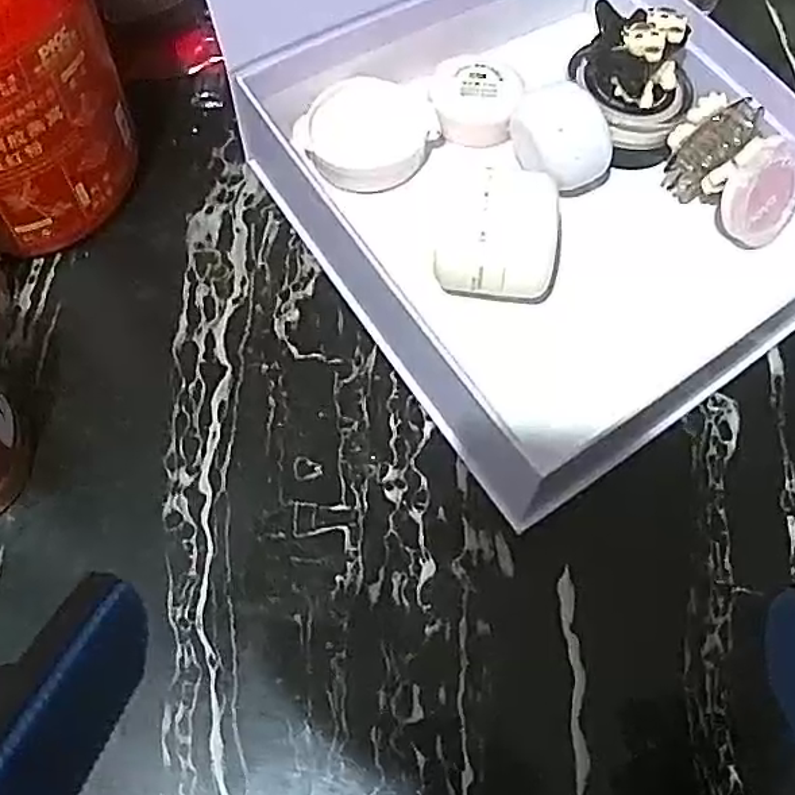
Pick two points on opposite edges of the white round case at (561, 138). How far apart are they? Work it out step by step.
Physical span: about 5.0 cm
Edge pixels: (539, 86), (584, 192)
Span in the image = sqrt((584 - 539)^2 + (192 - 86)^2) = 115 px
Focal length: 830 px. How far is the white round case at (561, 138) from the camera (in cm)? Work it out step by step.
Distance = focal length * physical span / span in the image = 830 * 5.0 / 115 = 36.1 cm
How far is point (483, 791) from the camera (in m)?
0.261
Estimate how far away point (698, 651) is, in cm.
28.9
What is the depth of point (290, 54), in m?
0.337
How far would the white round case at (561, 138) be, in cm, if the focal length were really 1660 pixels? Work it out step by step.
Distance = focal length * physical span / span in the image = 1660 * 5.0 / 115 = 72.2 cm
